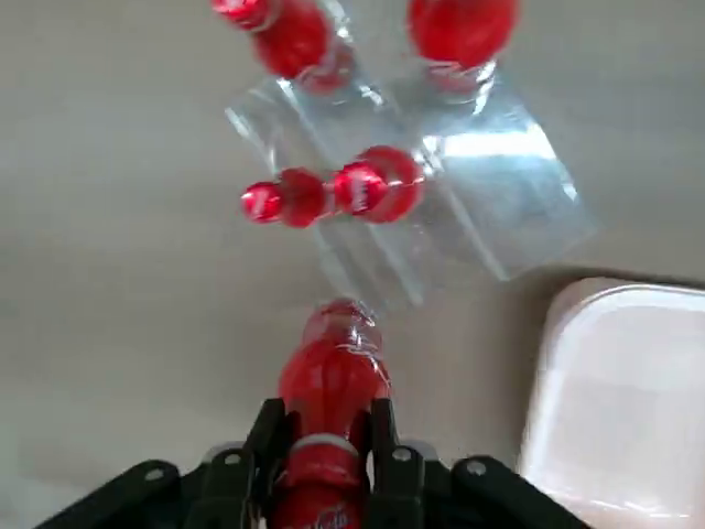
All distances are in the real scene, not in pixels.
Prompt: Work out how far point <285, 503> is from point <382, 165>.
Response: 16.6 centimeters

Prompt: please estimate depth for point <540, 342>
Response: 46.9 centimeters

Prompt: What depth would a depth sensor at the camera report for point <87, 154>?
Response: 56.1 centimeters

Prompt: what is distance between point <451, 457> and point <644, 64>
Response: 47.2 centimeters

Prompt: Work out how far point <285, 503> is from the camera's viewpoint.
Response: 11.1 centimeters

